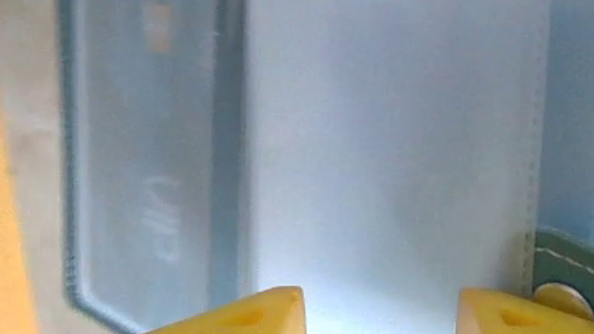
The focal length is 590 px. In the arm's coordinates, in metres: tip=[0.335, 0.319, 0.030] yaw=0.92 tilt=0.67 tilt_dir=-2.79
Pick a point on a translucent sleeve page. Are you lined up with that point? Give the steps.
Translucent sleeve page: at (396, 133)
Spot straight below the gripper: (409, 298)
Error right in the picture ≈ -0.001 m
Error up in the picture ≈ 0.028 m
Picture right, in the arm's axes = (cos(yaw), sin(yaw)) = (cos(0.92), sin(0.92)) = (0.606, 0.796)
Picture up, in the arm's axes = (-sin(yaw), cos(yaw)) = (-0.796, 0.606)
Move = error right · picture right + error up · picture up = -0.001 · (0.606, 0.796) + 0.028 · (-0.796, 0.606) = (-0.023, 0.016) m
Goal = tip + move = (0.335, 0.319) + (-0.023, 0.016) = (0.312, 0.335) m
Distance to move = √((-0.023)² + 0.016²) = 0.028 m
Lined up (within 0.02 m)? 0.028 ≥ 0.02, so no
